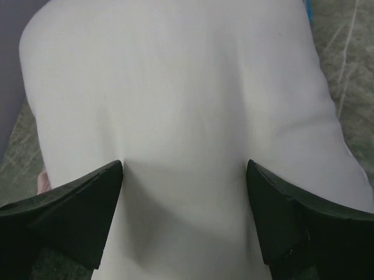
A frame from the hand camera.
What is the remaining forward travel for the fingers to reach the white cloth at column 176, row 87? About 0.045 m.
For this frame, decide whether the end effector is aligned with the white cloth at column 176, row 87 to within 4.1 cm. Yes.
